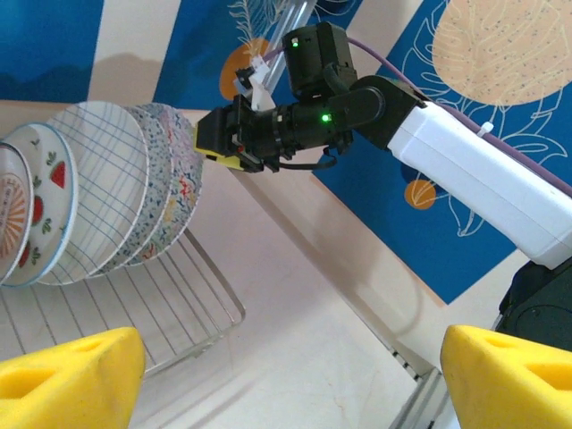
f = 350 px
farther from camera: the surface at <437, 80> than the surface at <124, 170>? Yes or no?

Yes

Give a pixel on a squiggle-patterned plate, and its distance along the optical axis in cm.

<186, 192>, 46.5 centimeters

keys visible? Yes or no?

No

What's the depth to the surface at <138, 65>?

63.2 centimeters

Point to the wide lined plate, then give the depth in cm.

<99, 192>, 45.2 centimeters

